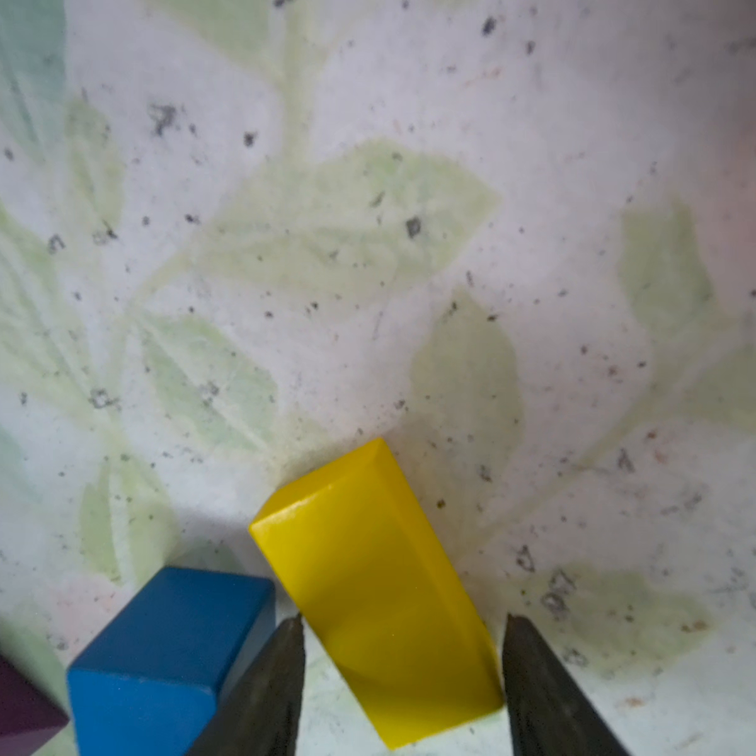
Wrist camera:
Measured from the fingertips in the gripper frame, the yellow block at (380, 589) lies 0.1 inches left, 0.7 inches up and 0.1 inches back.
